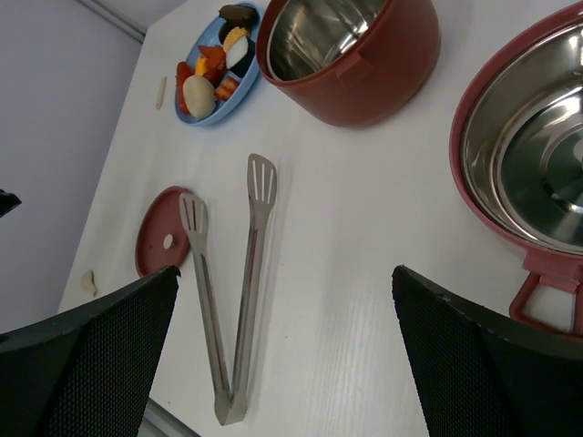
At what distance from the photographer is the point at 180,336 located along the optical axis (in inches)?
17.28

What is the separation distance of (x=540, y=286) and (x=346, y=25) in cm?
29.8

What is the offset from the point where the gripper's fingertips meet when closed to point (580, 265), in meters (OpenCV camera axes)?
(0.152, 0.002, 0.031)

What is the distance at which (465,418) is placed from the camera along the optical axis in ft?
0.29

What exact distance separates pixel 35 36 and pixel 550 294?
96.6cm

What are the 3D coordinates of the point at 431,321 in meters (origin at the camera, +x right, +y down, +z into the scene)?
(0.043, 0.031, 0.110)

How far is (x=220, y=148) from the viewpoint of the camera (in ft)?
1.63

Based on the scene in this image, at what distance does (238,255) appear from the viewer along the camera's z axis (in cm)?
41.0

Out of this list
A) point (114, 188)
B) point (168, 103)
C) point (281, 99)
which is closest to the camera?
point (281, 99)

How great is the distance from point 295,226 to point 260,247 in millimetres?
46

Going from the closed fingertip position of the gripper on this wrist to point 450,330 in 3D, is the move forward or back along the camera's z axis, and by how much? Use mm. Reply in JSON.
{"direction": "back", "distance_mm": 52}

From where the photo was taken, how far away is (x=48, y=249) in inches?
29.89

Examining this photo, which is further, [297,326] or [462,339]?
[297,326]

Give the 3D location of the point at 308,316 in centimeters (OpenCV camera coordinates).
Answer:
(1.5, 8.6, 32.5)

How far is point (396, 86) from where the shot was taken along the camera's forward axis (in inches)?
11.27

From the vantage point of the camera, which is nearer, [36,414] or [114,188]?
[36,414]

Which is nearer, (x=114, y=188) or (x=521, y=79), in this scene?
(x=521, y=79)

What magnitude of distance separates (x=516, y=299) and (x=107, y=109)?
2.975ft

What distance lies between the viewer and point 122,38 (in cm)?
86.7

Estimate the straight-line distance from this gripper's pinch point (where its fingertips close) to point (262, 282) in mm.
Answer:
231

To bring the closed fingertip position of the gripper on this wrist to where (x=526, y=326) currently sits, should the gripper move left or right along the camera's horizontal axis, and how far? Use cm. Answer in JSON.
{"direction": "right", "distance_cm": 6.3}

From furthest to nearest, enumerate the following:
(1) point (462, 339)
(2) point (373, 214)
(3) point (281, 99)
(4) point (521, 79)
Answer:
(3) point (281, 99) > (2) point (373, 214) > (4) point (521, 79) > (1) point (462, 339)

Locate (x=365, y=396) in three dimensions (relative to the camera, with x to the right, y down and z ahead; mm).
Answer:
(57, 134, 271)

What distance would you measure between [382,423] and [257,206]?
0.751 feet

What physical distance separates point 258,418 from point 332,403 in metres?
0.09

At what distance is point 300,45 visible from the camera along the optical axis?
0.36m

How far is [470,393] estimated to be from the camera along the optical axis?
0.283 feet
